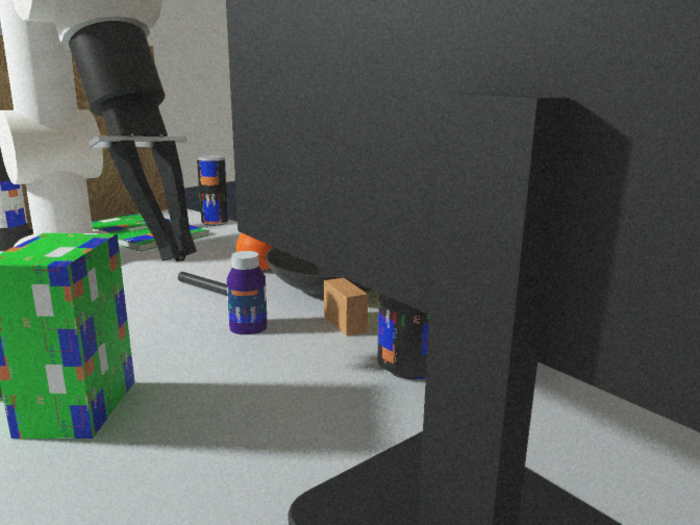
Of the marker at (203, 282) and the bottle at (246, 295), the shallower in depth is the bottle.
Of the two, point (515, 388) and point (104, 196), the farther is point (104, 196).
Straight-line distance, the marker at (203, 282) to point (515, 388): 23 in.
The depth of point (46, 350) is 18 in.
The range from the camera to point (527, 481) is 16 in.
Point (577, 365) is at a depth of 11 in.
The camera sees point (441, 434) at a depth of 13 in.
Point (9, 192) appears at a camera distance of 38 in.
